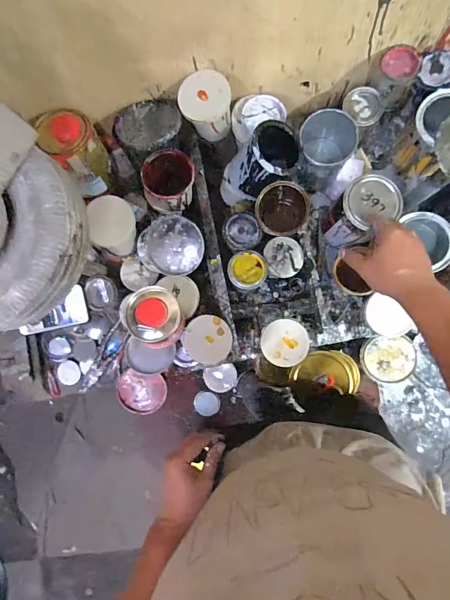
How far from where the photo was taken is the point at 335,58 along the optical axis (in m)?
0.652

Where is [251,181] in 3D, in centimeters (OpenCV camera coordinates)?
(5.0, -22.2, 66.2)

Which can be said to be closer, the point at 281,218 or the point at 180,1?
the point at 180,1

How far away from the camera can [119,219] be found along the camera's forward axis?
0.633 metres

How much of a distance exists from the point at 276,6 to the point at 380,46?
0.247 metres

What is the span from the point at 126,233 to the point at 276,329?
33.6 centimetres

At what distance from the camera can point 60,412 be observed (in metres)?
1.452

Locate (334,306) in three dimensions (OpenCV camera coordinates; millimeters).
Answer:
(240, 14, 770)

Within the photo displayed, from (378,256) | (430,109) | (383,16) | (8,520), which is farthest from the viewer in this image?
(8,520)

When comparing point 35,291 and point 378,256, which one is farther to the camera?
point 378,256

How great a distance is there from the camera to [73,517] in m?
1.453

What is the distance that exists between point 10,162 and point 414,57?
69.6 cm

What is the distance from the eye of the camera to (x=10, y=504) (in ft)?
4.708

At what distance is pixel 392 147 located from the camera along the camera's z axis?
76.6 centimetres

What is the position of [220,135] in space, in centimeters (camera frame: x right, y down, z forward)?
(-0.9, -31.5, 67.6)

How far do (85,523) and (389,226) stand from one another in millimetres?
1618

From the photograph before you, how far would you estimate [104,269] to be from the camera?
2.478 ft

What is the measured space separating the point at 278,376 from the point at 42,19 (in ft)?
3.294

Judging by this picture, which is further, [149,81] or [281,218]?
[281,218]

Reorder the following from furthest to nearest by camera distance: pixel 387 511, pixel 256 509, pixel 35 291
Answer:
pixel 35 291, pixel 256 509, pixel 387 511

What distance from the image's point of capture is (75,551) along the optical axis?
1.424 metres

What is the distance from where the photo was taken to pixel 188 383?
1.383m

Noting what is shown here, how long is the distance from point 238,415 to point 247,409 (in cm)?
4.1
